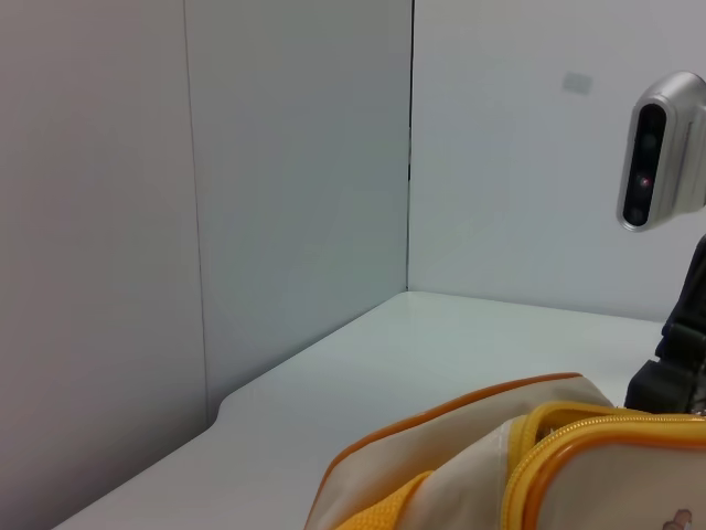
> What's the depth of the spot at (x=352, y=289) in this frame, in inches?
Roughly 30.8 inches.
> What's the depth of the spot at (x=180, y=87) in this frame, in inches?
Roughly 19.6 inches.
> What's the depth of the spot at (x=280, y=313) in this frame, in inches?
Roughly 25.7 inches.
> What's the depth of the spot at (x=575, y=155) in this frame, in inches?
Roughly 31.0 inches.
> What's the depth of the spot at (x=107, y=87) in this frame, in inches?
Roughly 17.3 inches.
